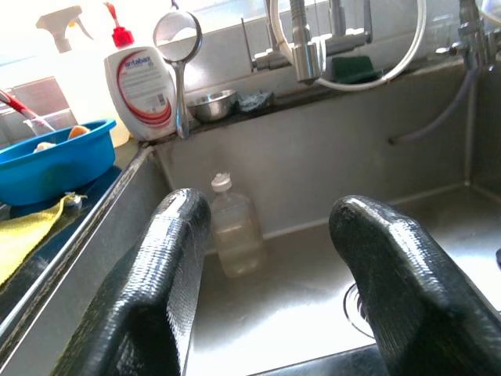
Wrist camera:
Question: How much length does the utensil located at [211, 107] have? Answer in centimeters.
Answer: 8 centimeters

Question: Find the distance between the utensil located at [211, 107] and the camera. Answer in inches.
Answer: 19 inches

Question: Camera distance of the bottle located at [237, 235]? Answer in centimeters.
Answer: 50 centimeters

